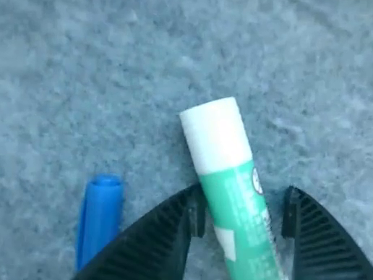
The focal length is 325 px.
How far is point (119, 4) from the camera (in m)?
0.125
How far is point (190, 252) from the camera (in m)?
0.134
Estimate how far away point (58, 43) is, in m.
0.126
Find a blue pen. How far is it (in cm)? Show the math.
Position in the image: (100, 213)
Edge pixels: (78, 220), (119, 226)
Size in pixels = √((119 - 78)² + (226 - 220)²) = 41 px
Physical size ≈ 1.5 cm
Depth = focal length · physical size / size in pixels = 325 · 1.5 / 41 = 11.9 cm
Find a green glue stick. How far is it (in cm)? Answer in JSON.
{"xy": [230, 175], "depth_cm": 11.3}
